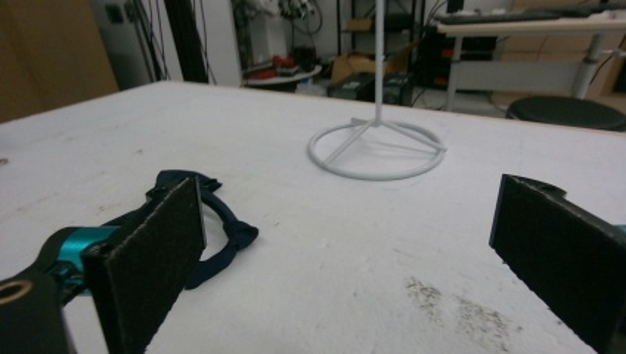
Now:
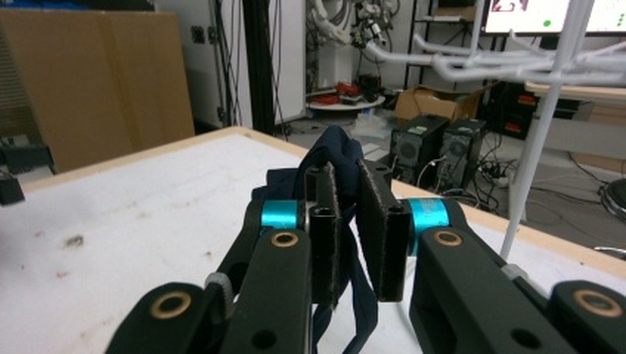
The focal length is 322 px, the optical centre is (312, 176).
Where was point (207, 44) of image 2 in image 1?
[126, 23]
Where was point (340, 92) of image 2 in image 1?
[276, 65]
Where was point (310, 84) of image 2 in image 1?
[245, 61]
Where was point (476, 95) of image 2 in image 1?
[404, 53]
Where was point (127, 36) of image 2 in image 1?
[28, 15]
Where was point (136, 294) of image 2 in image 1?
[70, 181]
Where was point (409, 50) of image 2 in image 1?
[338, 17]
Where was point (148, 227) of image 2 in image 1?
[77, 145]
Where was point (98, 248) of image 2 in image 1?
[25, 163]
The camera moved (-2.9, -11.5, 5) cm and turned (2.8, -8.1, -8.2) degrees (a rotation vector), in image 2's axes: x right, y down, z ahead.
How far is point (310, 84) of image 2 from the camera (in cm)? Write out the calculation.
Same point in image 1: (245, 61)
Lens distortion: small
Corrected for the turn = (245, 61) rotated by (-2.8, 8.1, 8.2) degrees = (307, 75)
Disparity in y = 75 - 84 = -9 px, too small to triangulate
Depth by eye ≈ 318.4 cm
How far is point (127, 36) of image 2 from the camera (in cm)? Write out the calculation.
Same point in image 1: (28, 15)
Lens distortion: small
Corrected for the turn = (28, 15) rotated by (-2.8, 8.1, 8.2) degrees = (126, 18)
Disparity in y = 18 - 36 = -18 px
Pixels from centre = 18 - 176 = -158 px
Depth = (focal length · move down - pixels from centre · move ahead) / disparity = (322 · (-11.5) - (-158) · 5) / (-18) = (-3703 - (-790)) / (-18) = -2913 / (-18) = 161.8 cm
